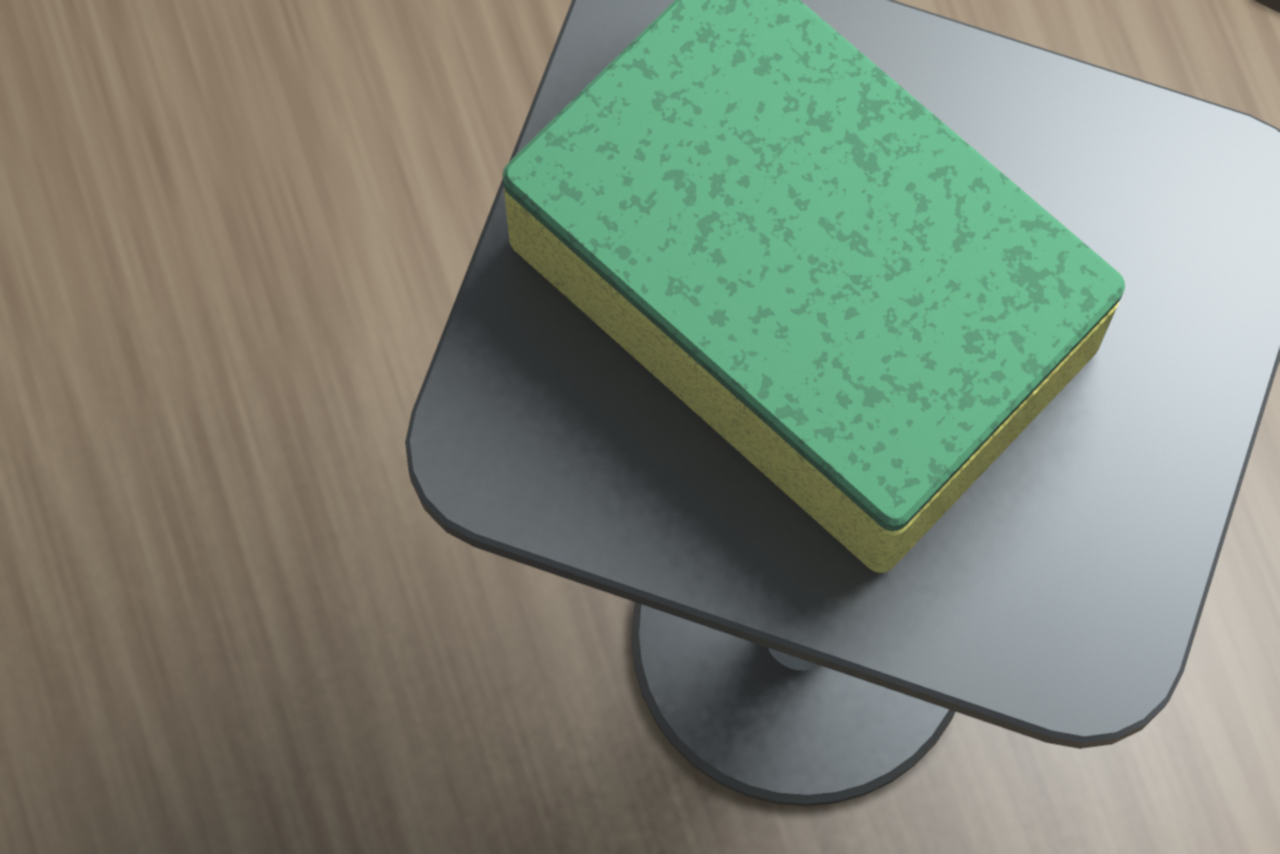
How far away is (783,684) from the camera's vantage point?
858 mm

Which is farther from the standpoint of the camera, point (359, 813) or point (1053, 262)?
point (359, 813)

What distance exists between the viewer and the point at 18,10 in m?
0.92

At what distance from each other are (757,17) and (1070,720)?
142 mm

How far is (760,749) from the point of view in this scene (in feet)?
2.80

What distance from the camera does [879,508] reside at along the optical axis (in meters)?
0.57

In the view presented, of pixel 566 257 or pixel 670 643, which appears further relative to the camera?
pixel 670 643

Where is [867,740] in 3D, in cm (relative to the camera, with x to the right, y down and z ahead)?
(6.0, 8.3, 85.3)

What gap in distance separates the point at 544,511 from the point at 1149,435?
4.55 inches

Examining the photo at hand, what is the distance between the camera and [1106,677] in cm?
59.4

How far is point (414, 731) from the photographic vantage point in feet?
2.83

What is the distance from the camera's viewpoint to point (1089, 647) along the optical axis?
0.60 meters

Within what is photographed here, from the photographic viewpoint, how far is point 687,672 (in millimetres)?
859

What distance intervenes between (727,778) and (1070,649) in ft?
0.87

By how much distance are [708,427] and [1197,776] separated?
30.0cm

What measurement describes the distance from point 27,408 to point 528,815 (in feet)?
0.59

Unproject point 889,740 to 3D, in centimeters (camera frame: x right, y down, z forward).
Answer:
(6.6, 8.3, 85.3)

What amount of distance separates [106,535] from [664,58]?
0.34 meters

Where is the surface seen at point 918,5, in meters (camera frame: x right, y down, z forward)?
(0.080, -0.121, 0.924)

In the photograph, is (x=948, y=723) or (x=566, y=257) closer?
(x=566, y=257)

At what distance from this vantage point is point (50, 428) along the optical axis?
88.7 centimetres
